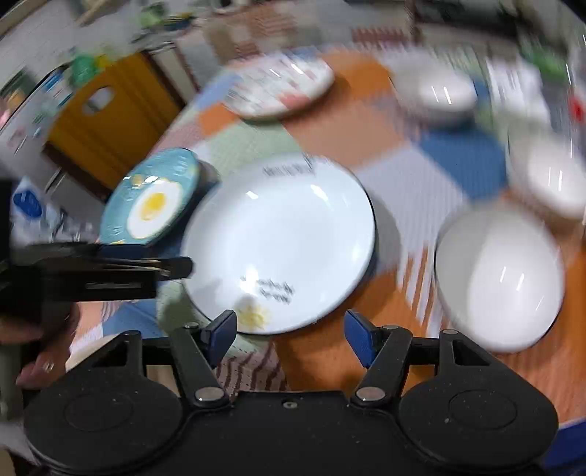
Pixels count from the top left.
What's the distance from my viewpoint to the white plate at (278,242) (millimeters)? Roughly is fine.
283 millimetres

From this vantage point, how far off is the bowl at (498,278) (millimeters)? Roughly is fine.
192 millimetres

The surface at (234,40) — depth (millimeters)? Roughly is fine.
1136 millimetres

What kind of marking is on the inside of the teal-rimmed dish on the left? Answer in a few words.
Yellow patches on white

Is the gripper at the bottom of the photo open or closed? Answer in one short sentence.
The gripper is open.

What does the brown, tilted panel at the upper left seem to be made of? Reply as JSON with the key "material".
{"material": "wood"}

